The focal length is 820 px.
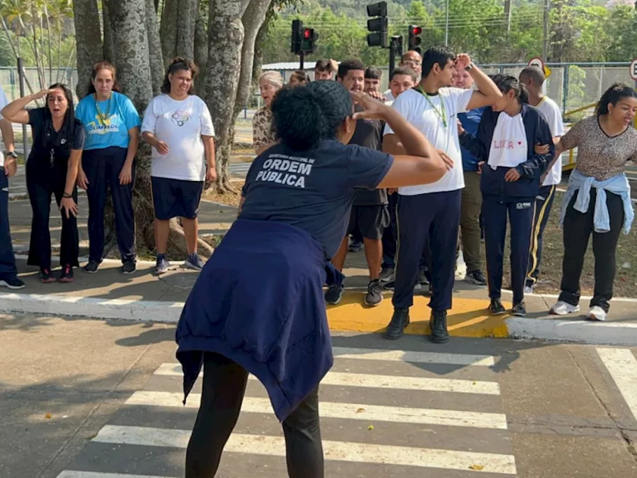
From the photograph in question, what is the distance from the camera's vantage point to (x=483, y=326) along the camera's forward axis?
21.0 ft

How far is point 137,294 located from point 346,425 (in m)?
2.88

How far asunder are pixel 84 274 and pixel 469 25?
67.0 meters

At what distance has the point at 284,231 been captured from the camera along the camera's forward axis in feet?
10.0

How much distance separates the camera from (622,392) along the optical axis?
5.22 metres

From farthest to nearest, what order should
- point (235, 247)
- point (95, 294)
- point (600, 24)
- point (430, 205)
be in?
point (600, 24)
point (95, 294)
point (430, 205)
point (235, 247)

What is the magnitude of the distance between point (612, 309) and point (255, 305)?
4.67 m

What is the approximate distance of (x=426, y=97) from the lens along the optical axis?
5798 mm

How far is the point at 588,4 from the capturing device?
77902 mm

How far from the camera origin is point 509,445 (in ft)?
14.5

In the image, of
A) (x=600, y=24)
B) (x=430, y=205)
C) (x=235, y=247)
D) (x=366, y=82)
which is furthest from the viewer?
(x=600, y=24)

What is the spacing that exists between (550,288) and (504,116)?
202 centimetres

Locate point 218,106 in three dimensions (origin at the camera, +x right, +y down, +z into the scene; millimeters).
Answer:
(-1063, -1413, 8724)

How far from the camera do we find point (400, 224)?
599cm

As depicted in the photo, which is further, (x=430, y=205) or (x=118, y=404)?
(x=430, y=205)

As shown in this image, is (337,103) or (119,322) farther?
(119,322)

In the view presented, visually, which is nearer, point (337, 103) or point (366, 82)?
point (337, 103)

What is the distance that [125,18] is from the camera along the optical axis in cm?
778

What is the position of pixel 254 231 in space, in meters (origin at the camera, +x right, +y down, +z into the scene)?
(-0.24, -0.03, 3.07)

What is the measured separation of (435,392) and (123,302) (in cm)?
280

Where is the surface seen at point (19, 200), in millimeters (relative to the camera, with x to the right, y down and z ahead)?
(-5206, -675, 14052)

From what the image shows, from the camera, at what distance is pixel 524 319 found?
6.42 meters

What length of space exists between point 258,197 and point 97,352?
123 inches
